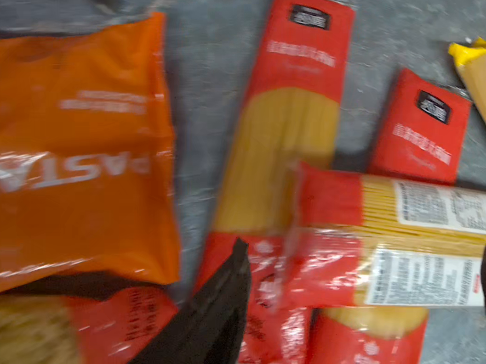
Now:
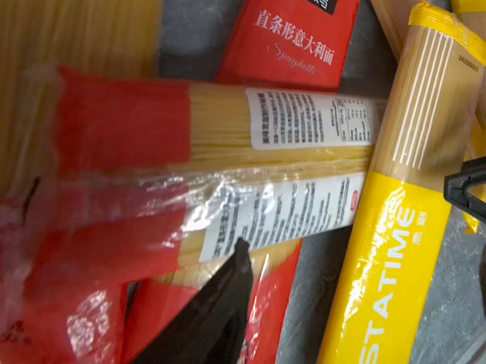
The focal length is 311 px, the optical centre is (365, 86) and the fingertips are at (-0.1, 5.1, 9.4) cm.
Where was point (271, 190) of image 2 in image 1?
[411, 257]
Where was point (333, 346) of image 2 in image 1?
out of view
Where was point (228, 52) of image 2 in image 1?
[375, 153]
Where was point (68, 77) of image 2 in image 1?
[306, 167]
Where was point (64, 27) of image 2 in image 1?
[294, 140]
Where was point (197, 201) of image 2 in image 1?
[365, 254]
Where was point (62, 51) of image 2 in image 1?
[293, 153]
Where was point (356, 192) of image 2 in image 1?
[477, 275]
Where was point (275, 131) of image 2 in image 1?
[412, 212]
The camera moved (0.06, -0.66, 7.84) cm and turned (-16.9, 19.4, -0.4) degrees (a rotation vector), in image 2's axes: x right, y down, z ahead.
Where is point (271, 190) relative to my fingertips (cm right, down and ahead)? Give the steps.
Match in image 1: (411, 257)
Lens distortion: small, but non-square pixels can throw off triangulation
Depth by eye: about 16.7 cm
Right of the camera: about -5.1 cm
Down from the camera: about 5.2 cm
Offset = (right, down, depth) - fingertips = (-5.1, 5.2, 16.7) - (-0.1, 5.1, 9.4) = (-5.0, 0.1, 7.3) cm
Between the fingers? no
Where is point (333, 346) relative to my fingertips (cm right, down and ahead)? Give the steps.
Match in image 1: out of view, so can't triangulate
Depth by eye: about 20.1 cm
Right of the camera: about -2.1 cm
Down from the camera: about 15.7 cm
Offset = (right, down, depth) - fingertips = (-2.1, 15.7, 20.1) - (-0.1, 5.1, 9.4) = (-2.0, 10.6, 10.7) cm
Between the fingers? no
